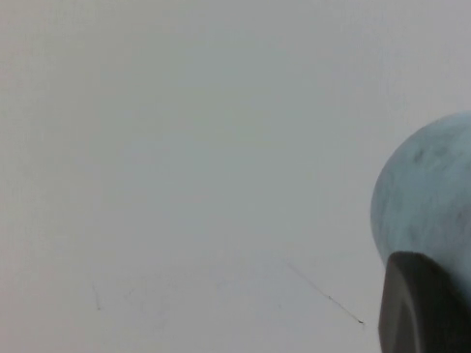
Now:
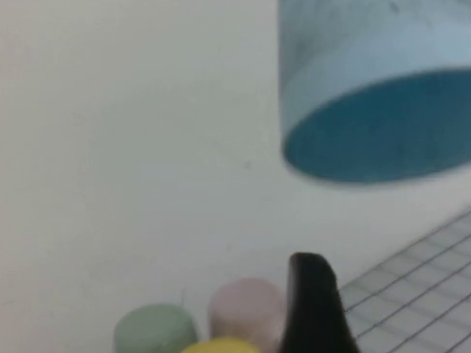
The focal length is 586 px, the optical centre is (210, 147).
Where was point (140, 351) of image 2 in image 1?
out of view
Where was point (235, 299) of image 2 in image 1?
out of view
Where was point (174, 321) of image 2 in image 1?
out of view
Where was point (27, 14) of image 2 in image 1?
[163, 187]
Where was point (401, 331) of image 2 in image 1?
out of view
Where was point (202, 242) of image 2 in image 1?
out of view
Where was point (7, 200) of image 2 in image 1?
[123, 352]
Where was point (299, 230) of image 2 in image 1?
out of view
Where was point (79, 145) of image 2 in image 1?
[192, 304]
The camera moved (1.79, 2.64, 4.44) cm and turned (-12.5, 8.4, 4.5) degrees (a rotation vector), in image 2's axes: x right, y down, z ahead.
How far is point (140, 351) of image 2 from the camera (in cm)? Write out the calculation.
Same point in image 1: out of view, so can't triangulate
Estimated depth ≈ 42.0 cm
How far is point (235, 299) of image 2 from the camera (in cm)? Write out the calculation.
Same point in image 1: out of view, so can't triangulate
Estimated depth ≈ 41.6 cm
